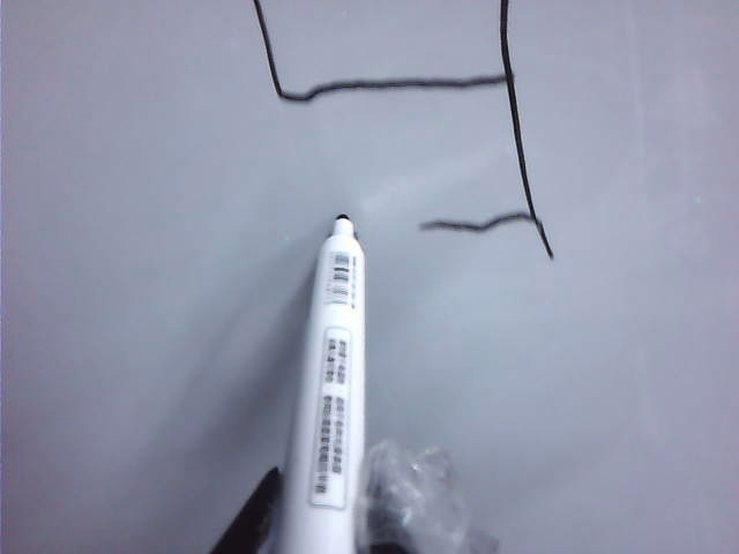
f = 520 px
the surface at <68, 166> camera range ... 17.4 centimeters
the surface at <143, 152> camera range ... 16.8 centimeters
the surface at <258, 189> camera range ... 16.8 centimeters
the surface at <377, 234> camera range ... 16.8 centimeters
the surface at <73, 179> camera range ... 17.5 centimeters
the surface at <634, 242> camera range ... 15.2 centimeters
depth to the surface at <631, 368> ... 17.1 centimeters
